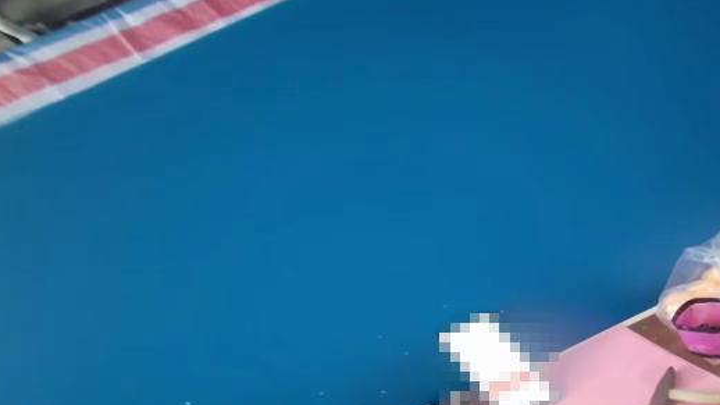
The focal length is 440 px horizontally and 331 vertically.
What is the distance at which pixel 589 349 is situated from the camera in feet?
1.60

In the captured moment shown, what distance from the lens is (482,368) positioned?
18.24 inches

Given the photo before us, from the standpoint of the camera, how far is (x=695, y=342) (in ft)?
1.21

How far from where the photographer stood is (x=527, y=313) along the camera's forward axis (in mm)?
508

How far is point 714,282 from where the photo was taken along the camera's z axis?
400 millimetres

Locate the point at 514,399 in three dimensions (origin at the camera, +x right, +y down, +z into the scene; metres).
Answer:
(0.170, 0.298, 0.435)

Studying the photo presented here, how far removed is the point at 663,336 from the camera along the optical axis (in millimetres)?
437

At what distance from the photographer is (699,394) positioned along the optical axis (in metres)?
0.31

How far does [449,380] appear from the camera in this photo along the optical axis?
0.48 metres

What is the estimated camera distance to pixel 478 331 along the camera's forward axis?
48.2cm
